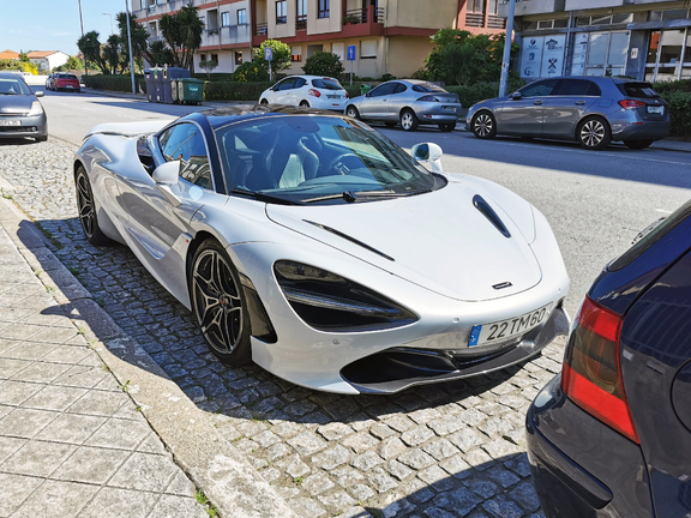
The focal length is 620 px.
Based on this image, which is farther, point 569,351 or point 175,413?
point 175,413

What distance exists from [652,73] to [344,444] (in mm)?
26034

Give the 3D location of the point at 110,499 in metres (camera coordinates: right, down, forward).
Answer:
(-0.85, 0.87, 2.25)

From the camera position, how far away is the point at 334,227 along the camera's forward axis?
3.09m

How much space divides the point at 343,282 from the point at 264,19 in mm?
48938

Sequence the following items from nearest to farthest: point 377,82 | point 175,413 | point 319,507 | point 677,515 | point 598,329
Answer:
1. point 677,515
2. point 598,329
3. point 319,507
4. point 175,413
5. point 377,82

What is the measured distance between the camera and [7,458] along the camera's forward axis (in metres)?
2.48

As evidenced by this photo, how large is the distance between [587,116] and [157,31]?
201ft

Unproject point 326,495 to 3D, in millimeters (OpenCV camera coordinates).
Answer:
(-72, 919, 2412)

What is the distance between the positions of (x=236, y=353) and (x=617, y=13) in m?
26.8

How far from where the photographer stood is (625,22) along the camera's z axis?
24.8 metres

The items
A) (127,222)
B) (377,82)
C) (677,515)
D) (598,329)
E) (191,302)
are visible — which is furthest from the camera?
(377,82)

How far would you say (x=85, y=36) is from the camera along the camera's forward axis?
69.6m

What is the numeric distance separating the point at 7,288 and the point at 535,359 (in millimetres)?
3545

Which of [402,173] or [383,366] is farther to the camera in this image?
[402,173]

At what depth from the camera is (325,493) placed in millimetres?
2425

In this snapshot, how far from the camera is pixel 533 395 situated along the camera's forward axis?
3.15m

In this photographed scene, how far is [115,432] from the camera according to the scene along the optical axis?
8.71 ft

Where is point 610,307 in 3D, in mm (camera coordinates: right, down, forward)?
(650, 119, 1531)

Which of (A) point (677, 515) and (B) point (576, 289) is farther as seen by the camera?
(B) point (576, 289)

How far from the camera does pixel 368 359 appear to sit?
281 centimetres

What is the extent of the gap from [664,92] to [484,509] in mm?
16809

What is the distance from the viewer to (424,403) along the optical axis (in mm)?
3062
